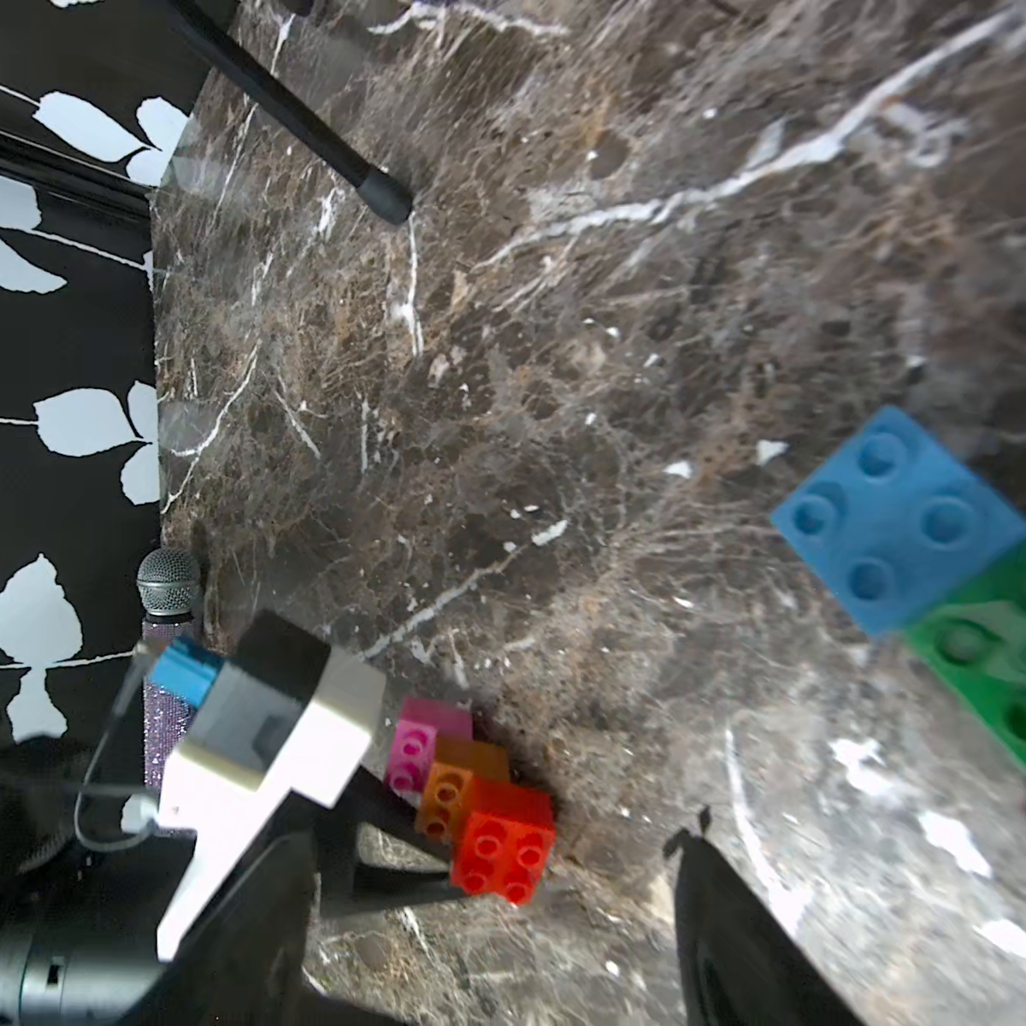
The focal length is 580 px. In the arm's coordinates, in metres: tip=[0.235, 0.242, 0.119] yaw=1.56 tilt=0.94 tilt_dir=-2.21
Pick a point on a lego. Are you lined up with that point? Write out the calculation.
Lego: pixel (891, 521)
Where the gripper would land if lowered vertically: (769, 725)
Offset right in the picture ≈ 0.039 m
Offset up in the picture ≈ 0.053 m
Picture right, in the arm's axes = (cos(yaw), sin(yaw)) = (cos(1.56), sin(1.56)) = (0.011, 1.000)
Picture up, in the arm's axes = (-sin(yaw), cos(yaw)) = (-1.000, 0.011)
Move = offset right · picture right + offset up · picture up = 0.039 · (0.011, 1.000) + 0.053 · (-1.000, 0.011) = (-0.053, 0.040) m
Target = tip + move = (0.235, 0.242) + (-0.053, 0.040) = (0.182, 0.282) m
Length of the move = √((-0.053)² + 0.040²) = 0.066 m
Lined up (within 0.02 m)? 0.066 ≥ 0.02, so no
